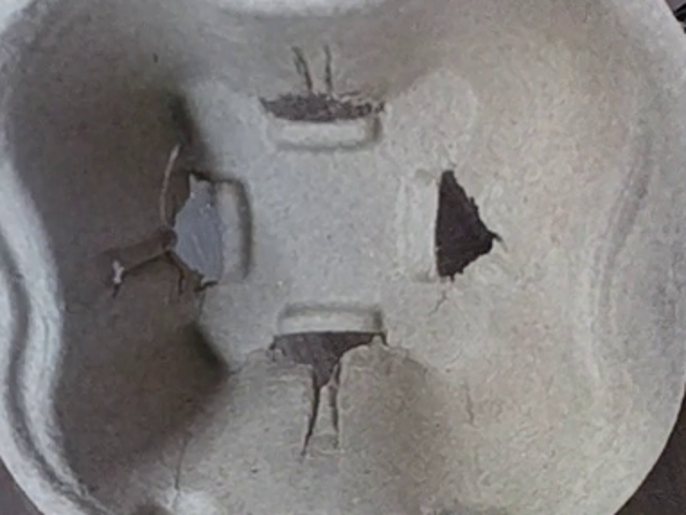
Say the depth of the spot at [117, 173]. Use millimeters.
It's about 93 millimeters away.
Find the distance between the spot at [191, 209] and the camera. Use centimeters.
It's about 11.2 centimeters away.
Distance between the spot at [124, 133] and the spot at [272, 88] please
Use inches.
roughly 1.0 inches
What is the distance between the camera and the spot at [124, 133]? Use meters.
Roughly 0.092 meters from the viewpoint.
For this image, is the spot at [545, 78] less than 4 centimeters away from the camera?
nope
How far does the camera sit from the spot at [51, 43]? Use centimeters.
About 6.9 centimeters.
